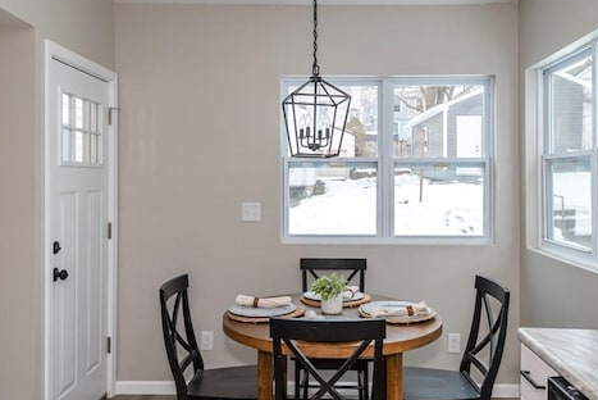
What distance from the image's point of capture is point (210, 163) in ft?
11.8

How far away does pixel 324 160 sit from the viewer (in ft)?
12.0

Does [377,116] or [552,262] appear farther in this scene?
[377,116]

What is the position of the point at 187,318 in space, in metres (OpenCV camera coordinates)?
(-0.60, 0.64, 2.89)

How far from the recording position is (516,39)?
3.48 meters

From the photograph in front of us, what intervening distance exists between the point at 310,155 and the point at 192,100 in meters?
1.46

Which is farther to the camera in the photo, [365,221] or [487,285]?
[365,221]

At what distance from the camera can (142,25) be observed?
11.8 ft

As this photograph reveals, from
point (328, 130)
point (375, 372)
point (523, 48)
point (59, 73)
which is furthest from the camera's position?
point (523, 48)

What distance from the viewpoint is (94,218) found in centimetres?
332

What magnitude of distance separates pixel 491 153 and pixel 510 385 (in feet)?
5.12

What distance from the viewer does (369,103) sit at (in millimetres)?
3667

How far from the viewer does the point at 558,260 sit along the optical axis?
9.63 feet

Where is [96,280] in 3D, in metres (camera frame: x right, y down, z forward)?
(-1.27, 0.50, 3.39)

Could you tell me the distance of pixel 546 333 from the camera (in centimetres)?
170

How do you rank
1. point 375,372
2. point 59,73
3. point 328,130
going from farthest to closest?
point 59,73 → point 328,130 → point 375,372

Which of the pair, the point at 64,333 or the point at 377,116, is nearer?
the point at 64,333

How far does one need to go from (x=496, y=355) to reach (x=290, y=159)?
1.87 m

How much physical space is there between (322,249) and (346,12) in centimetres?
160

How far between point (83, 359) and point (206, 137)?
1.57 meters

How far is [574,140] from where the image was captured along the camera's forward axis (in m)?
2.92

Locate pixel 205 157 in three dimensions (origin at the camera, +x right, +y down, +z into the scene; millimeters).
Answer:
(-629, -290, 3593)

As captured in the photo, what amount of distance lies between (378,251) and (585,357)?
211 cm
